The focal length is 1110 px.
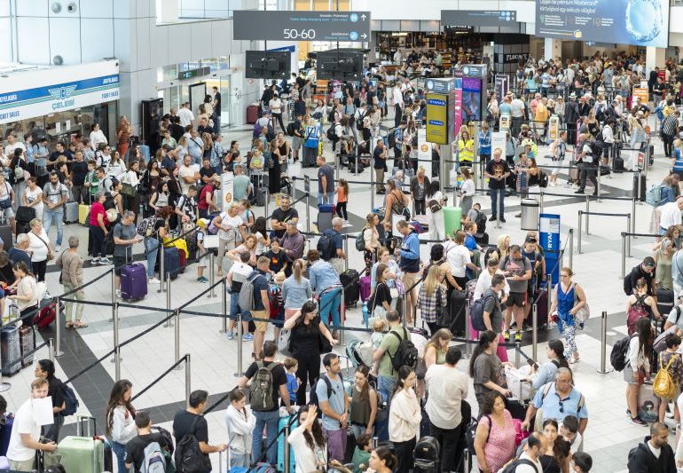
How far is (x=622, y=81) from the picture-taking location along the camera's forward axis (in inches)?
1559

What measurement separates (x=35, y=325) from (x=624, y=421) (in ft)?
26.1

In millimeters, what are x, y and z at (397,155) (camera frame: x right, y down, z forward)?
(1397, -2002, 27484)

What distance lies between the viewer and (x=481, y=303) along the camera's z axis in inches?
517

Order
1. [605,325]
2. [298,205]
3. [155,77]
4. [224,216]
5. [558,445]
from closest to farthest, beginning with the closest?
1. [558,445]
2. [605,325]
3. [224,216]
4. [298,205]
5. [155,77]

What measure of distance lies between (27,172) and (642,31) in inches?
1132

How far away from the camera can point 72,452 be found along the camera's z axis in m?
9.76

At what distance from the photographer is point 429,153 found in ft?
78.9

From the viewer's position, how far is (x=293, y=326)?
1205 centimetres

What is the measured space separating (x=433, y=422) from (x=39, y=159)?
48.1 ft

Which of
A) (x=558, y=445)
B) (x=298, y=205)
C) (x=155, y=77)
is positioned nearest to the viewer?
(x=558, y=445)

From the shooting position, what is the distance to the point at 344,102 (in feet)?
113

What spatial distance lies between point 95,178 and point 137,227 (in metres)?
2.32

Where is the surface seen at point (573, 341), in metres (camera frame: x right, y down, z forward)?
(2.88, 1.30, 13.77)

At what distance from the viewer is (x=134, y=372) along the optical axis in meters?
13.9

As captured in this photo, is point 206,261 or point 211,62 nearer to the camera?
point 206,261

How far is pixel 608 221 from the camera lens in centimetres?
2178

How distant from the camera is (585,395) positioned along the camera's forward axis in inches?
510

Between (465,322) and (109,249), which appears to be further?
(109,249)

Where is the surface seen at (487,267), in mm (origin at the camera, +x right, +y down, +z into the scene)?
(1840, 391, 13969)

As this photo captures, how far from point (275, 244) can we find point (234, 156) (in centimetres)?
833

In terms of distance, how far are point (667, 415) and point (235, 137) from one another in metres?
23.8

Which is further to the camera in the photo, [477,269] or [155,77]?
[155,77]
